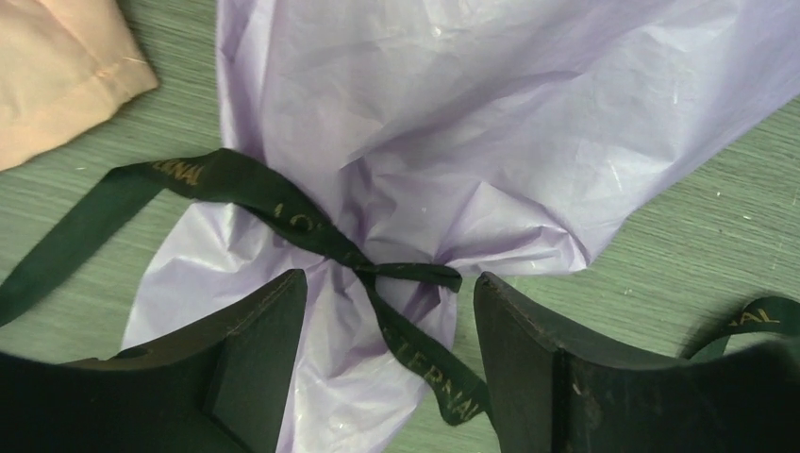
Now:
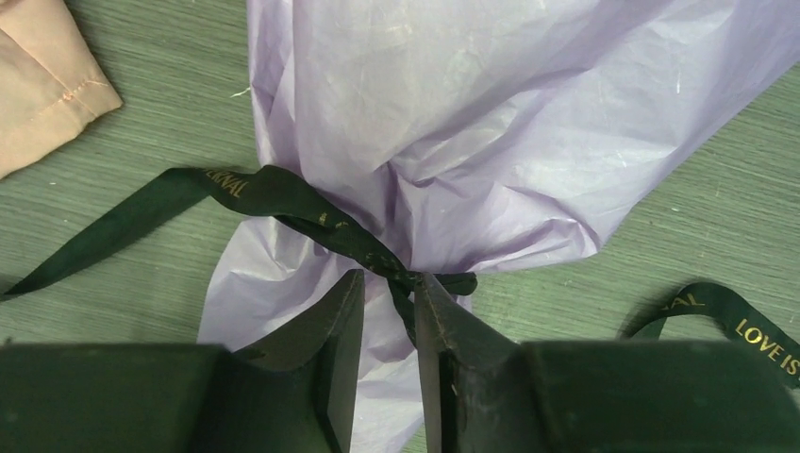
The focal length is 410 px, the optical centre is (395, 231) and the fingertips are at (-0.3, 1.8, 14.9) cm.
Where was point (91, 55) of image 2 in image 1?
[127, 29]
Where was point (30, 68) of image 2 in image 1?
[63, 41]
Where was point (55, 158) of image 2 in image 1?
[84, 141]
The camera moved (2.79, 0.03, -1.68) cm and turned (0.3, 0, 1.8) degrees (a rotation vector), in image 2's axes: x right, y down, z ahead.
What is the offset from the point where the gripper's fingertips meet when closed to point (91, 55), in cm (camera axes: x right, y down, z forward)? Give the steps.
Same point in image 1: (127, 29)
Lens distortion: small
Corrected for the turn = (127, 29) rotated by (-0.3, 0, -1.8) degrees = (122, 40)
Disparity in x = 122 - 91 = 31 px
Pixels from centre = 122 - 395 = -273 px
Depth = (focal length · move right - pixels from centre · move ahead) / disparity = (410 · 2.79 - (-273) · (-1.68)) / 31 = (1143.9 - 458.64) / 31 = 685.26 / 31 = 22.1 cm
Right of the camera ≈ -16.7 cm
Down from the camera ≈ -9.6 cm
From the fingertips = (right, down, depth) - fingertips = (-16.7, -9.6, 22.1) - (-0.3, 1.8, 14.9) = (-16.4, -11.4, 7.2) cm
Is that point where the fingertips would close? no
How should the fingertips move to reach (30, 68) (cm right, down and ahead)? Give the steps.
Same point in image 1: (63, 41)
Lens distortion: small
Corrected for the turn = (63, 41) rotated by (-0.3, 0, -1.8) degrees = (58, 54)
Disparity in x = 58 - 30 = 28 px
Pixels from centre = 58 - 395 = -337 px
Depth = (focal length · move right - pixels from centre · move ahead) / disparity = (410 · 2.79 - (-337) · (-1.68)) / 28 = (1143.9 - 566.16) / 28 = 577.74 / 28 = 20.6 cm
Right of the camera ≈ -18.6 cm
Down from the camera ≈ -8.3 cm
From the fingertips = (right, down, depth) - fingertips = (-18.6, -8.3, 20.6) - (-0.3, 1.8, 14.9) = (-18.3, -10.1, 5.7) cm
Is that point where the fingertips would close? no
